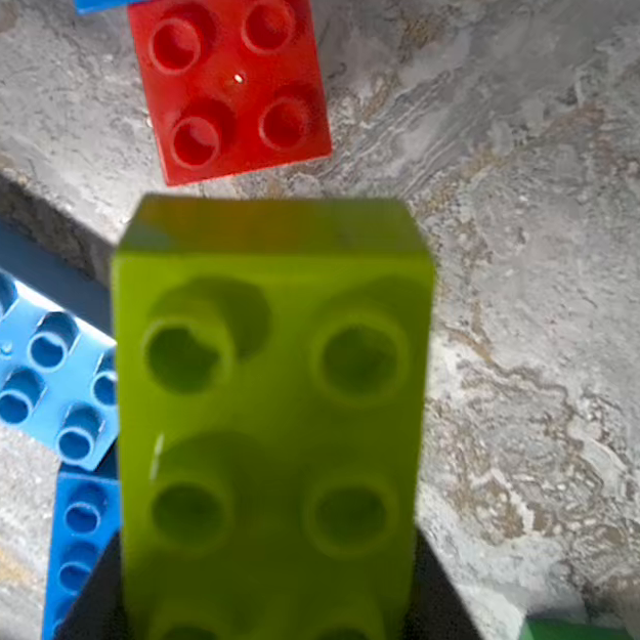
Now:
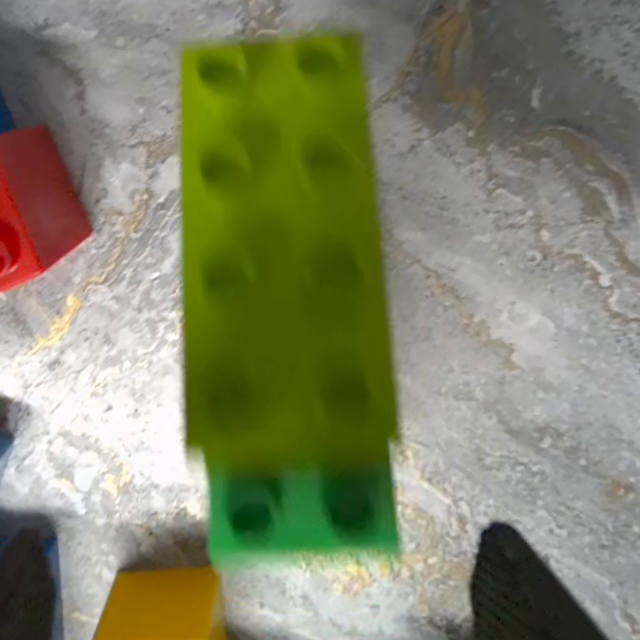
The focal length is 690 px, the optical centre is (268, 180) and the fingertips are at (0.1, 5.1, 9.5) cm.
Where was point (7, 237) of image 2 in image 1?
[308, 101]
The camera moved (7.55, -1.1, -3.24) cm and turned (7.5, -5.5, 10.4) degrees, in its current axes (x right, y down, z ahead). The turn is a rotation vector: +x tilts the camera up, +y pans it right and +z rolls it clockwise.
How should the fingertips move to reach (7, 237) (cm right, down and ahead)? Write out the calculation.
Same point in image 1: (308, 101)
Lens distortion: small
With the camera's turn undone = (308, 101) rotated by (-7.5, 5.5, -10.4) degrees = (367, 179)
Shift in x = 367 - 7 = 360 px
Pixels from centre = 367 - 268 = 99 px
Depth = (focal length * move right - pixels from centre * move ahead) / shift = (690 * 7.55 - 99 * (-3.24)) / 360 = (5209.5 - (-320.76)) / 360 = 5530.26 / 360 = 15.4 cm
Right of the camera = (x - centre x) * depth / focal length = (7 - 268) * 15.4 / 690 = -5.8 cm
Down from the camera = (y - centre y) * depth / focal length = (237 - 180) * 15.4 / 690 = 1.3 cm
Offset = (right, down, depth) - fingertips = (-5.8, 1.3, 15.4) - (0.1, 5.1, 9.5) = (-5.9, -3.8, 5.9) cm
Between the fingers? no
